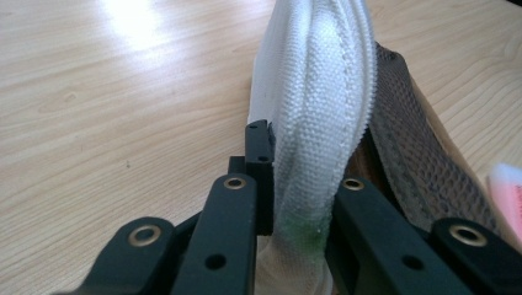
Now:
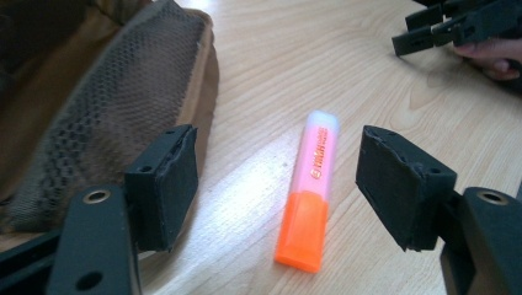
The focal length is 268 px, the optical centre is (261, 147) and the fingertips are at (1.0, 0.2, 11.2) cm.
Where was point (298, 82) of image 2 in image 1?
[462, 125]
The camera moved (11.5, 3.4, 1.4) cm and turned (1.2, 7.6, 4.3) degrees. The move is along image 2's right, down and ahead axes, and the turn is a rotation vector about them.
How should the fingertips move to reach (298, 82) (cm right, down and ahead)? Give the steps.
Match in image 1: (462, 125)
Lens distortion: small
Without the rotation = (462, 125) rotated by (-1.2, -7.6, -4.3) degrees = (409, 120)
Disparity in x = 409 - 298 = 111 px
Pixels from centre = 409 - 261 = 148 px
Depth = (focal length × move right - pixels from centre × move ahead) / disparity = (268 × 11.5 - 148 × 1.4) / 111 = (3082 - 207.2) / 111 = 2874.8 / 111 = 25.9 cm
Right of the camera = (x - centre x) × depth / focal length = (298 - 261) × 25.9 / 268 = 3.6 cm
Down from the camera = (y - centre y) × depth / focal length = (82 - 147) × 25.9 / 268 = -6.3 cm
From the fingertips = (right, down, depth) - fingertips = (3.6, -6.3, 25.9) - (1.0, 0.2, 11.2) = (2.6, -6.5, 14.7) cm
Would the fingertips close on that exact spot? no
